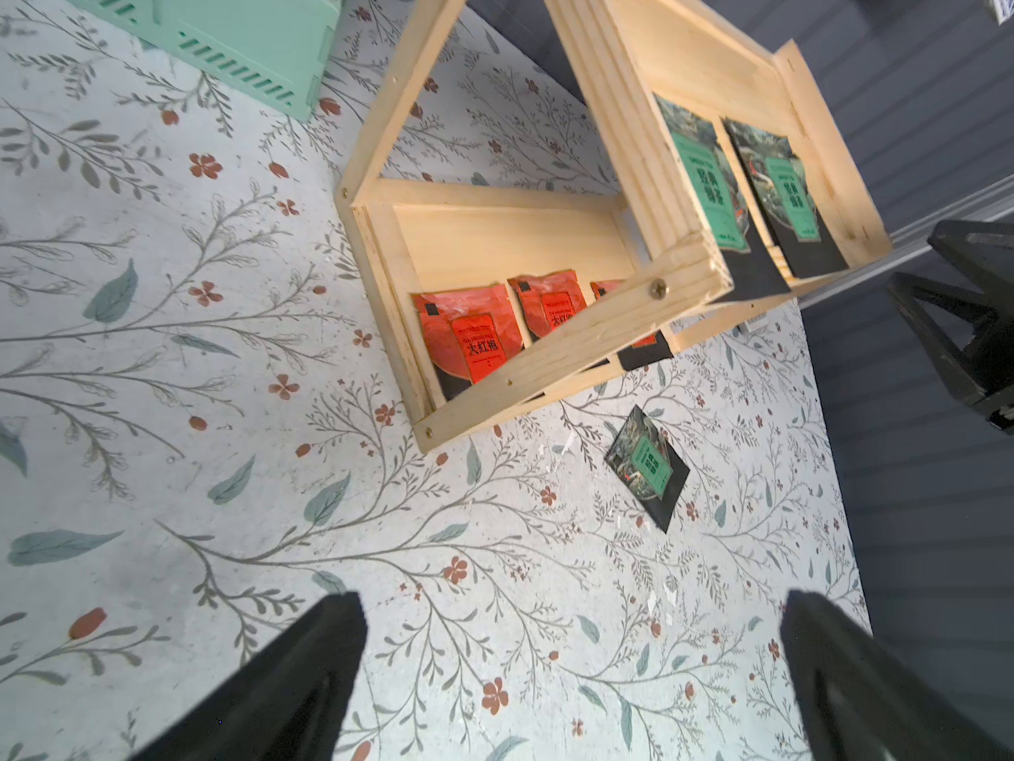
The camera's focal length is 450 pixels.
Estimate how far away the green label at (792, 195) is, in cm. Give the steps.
True span: about 5.0 cm
Edge pixels: (776, 158), (813, 240)
Span in the image = sqrt((813 - 776)^2 + (240 - 158)^2) = 90 px
Distance = focal length * true span / span in the image = 450 * 5.0 / 90 = 25.0 cm
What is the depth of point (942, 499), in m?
0.639
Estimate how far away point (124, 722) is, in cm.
18.2
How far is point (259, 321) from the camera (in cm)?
26.1
